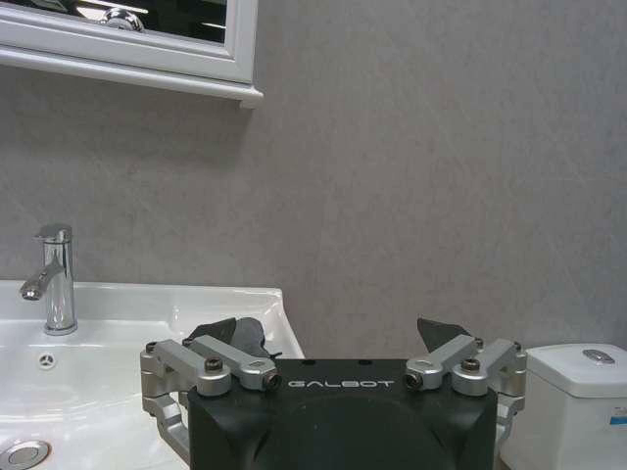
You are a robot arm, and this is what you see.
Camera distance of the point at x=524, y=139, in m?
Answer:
about 0.918 m
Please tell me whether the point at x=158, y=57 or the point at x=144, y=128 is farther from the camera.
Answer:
the point at x=144, y=128
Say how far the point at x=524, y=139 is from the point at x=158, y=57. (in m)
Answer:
about 0.827 m
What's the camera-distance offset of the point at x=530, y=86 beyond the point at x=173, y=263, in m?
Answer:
about 0.121 m
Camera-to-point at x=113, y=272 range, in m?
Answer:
about 0.747 m
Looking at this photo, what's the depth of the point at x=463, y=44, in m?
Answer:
about 0.832 m
